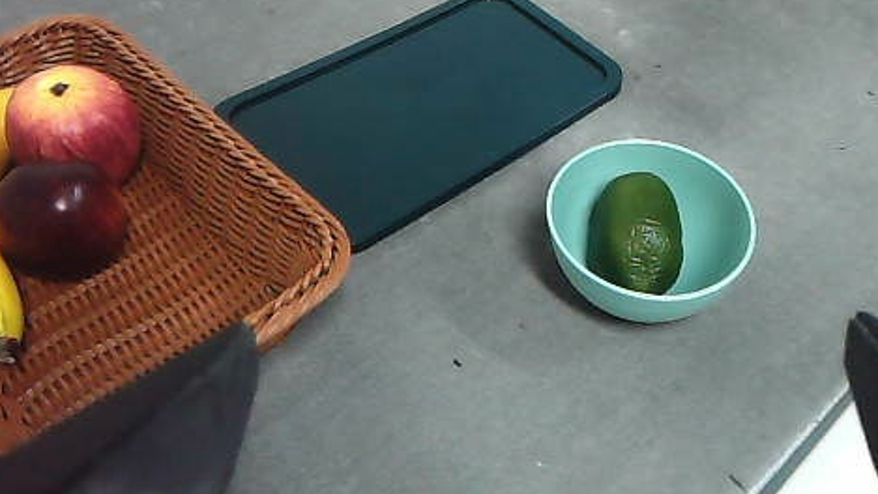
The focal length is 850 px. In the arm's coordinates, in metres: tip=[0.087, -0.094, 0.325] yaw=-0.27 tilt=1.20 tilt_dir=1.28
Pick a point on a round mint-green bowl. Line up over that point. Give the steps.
Round mint-green bowl: pixel (712, 223)
Going straight down, the gripper lands: below the picture
Gap right in the picture ≈ 0.108 m
Gap up in the picture ≈ 0.278 m
Picture right, in the arm's axes = (cos(yaw), sin(yaw)) = (cos(-0.27), sin(-0.27)) = (0.964, -0.267)
Picture up, in the arm's axes = (-sin(yaw), cos(yaw)) = (0.267, 0.964)
Move = gap right * picture right + gap up * picture up = 0.108 * (0.964, -0.267) + 0.278 * (0.267, 0.964) = (0.178, 0.239) m
Goal = tip + move = (0.087, -0.094) + (0.178, 0.239) = (0.265, 0.145) m
Length of the move = sqrt(0.178^2 + 0.239^2) = 0.298 m
Already lined up (within 0.02 m)? 0.298 >= 0.02, so no
